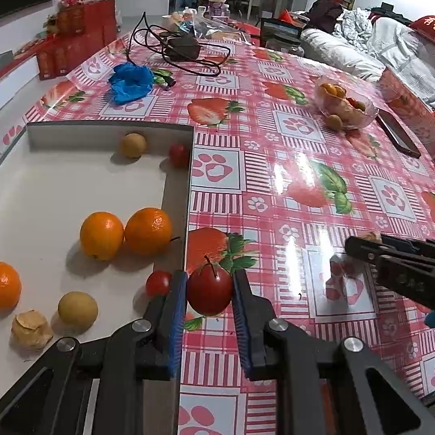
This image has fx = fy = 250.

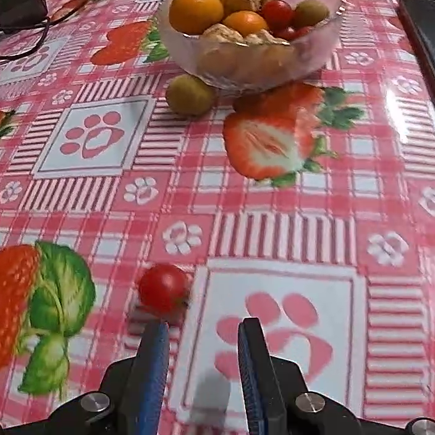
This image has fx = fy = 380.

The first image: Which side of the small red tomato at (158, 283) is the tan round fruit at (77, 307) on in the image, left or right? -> left
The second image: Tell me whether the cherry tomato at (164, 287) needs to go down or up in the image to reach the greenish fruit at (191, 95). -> up
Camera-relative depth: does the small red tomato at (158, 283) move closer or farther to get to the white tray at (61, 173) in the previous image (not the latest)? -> farther
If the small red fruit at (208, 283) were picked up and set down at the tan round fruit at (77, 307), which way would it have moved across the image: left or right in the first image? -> left
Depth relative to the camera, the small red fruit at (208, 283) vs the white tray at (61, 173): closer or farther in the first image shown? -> closer
